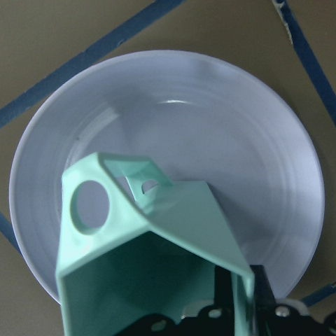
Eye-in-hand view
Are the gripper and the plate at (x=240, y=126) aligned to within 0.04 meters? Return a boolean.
false

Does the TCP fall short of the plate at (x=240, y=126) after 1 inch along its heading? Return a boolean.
true

